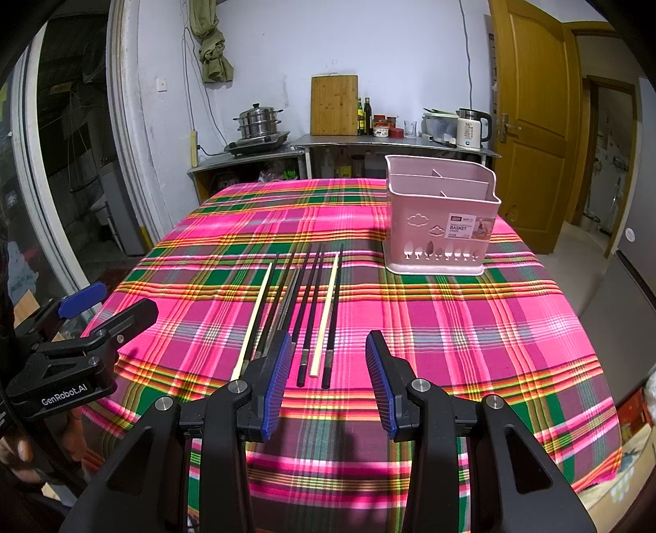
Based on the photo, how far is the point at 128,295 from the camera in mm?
334

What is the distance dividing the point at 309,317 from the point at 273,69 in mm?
1827

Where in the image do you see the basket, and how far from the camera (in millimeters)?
[441, 217], 278 millimeters

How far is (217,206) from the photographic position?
611 mm

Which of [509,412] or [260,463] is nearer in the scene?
[509,412]

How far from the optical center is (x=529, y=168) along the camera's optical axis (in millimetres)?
1137

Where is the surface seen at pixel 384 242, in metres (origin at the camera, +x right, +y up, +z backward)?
(0.093, 0.053, -0.395)

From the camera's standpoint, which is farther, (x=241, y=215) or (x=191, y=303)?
(x=241, y=215)

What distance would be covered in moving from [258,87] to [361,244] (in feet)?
5.619

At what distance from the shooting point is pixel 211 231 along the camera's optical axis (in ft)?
1.578

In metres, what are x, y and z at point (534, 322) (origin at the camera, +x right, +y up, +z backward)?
(0.264, -0.058, -0.235)

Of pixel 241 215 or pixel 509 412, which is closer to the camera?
pixel 509 412

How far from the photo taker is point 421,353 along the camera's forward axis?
231 mm

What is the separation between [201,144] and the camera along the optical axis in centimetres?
136.6

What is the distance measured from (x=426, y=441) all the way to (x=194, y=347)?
27.3cm

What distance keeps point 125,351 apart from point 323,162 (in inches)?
62.06

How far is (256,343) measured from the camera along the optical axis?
257 mm

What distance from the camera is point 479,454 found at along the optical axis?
2.05 inches

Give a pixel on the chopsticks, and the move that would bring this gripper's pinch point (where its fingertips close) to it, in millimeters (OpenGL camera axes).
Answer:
(313,308), offset (-17, -2, -163)
